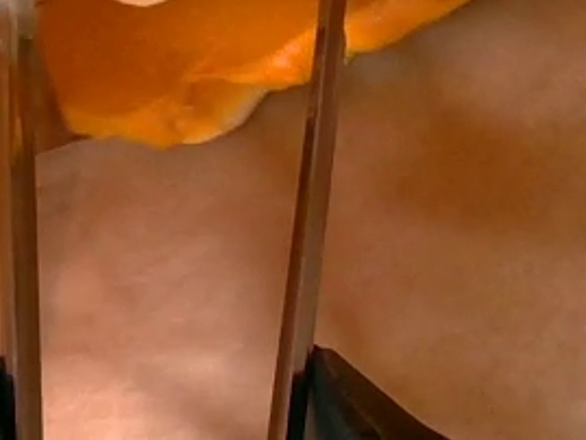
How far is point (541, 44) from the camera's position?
0.204m

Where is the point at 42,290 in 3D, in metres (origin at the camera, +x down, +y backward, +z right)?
(0.019, -0.225, -0.067)

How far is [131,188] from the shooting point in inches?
9.09

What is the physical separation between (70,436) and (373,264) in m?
0.086

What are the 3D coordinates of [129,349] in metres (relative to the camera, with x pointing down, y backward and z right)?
(0.033, -0.215, -0.042)

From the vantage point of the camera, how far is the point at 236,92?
208mm

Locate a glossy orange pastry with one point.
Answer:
[205, 70]

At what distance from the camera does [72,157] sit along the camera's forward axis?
0.238m

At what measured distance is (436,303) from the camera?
19.7 cm

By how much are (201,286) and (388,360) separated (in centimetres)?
5.2

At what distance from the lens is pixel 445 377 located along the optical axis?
191 millimetres

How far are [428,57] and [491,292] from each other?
60mm

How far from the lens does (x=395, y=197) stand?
209 millimetres

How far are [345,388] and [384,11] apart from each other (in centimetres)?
9.8

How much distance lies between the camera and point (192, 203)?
225 millimetres
